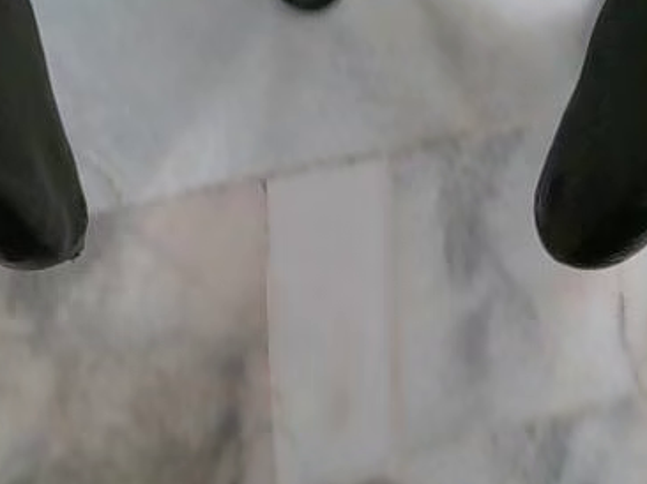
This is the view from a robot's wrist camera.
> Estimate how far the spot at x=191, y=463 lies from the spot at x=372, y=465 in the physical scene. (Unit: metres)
Around 0.172 metres, point to point.
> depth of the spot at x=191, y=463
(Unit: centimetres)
65.0 centimetres.
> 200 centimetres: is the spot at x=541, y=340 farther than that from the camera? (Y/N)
N
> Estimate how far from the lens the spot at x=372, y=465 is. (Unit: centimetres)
Approximately 66.5 centimetres.
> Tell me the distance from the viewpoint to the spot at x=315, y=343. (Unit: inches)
Roughly 25.6 inches.
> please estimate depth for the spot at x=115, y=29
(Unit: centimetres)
I'd estimate 60.9 centimetres.
